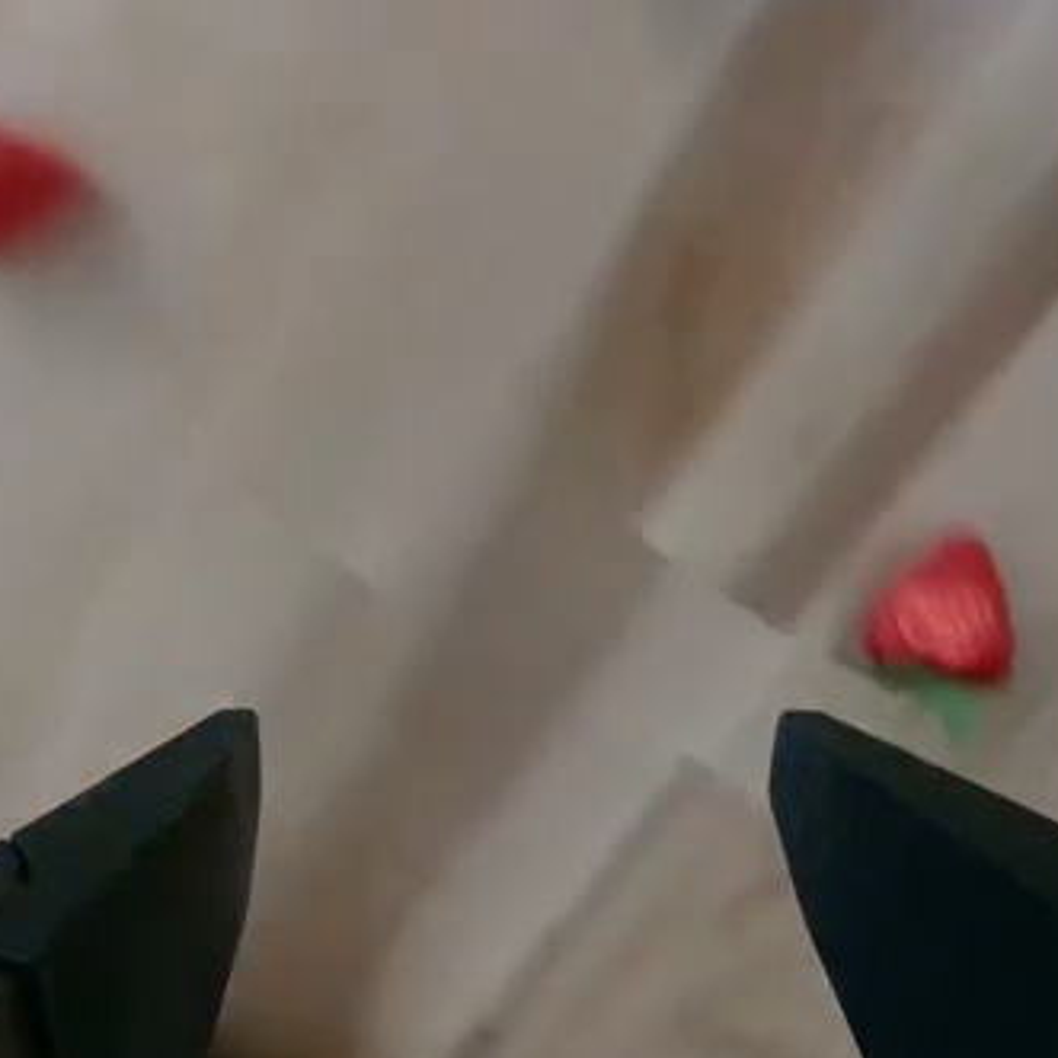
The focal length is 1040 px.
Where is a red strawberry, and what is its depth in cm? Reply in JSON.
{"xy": [938, 621], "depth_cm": 22.1}
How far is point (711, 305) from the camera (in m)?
0.234
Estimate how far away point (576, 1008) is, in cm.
29.5
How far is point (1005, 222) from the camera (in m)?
0.220
